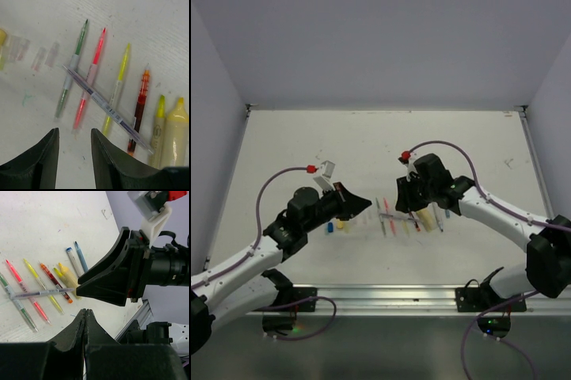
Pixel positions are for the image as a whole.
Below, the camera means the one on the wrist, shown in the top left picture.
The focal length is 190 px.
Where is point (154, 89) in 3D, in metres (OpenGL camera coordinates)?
(0.071, 0.006, -0.227)

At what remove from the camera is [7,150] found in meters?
0.299

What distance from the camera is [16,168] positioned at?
6.6 cm

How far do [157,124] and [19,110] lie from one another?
0.655ft

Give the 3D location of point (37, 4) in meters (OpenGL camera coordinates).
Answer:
(-0.079, 0.125, -0.249)

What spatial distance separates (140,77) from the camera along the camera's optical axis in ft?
0.752

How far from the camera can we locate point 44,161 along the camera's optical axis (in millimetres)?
78

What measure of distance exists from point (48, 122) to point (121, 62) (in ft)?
0.444

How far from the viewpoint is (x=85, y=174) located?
0.267 metres

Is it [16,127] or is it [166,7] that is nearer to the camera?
[166,7]

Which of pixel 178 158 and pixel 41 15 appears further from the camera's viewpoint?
pixel 41 15

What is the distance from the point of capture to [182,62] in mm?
216

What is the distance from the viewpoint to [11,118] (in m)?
0.288

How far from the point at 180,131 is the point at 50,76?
17.8cm

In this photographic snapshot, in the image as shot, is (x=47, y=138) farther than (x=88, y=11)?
No

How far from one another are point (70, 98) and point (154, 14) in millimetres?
144

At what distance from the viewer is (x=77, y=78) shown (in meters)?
0.247
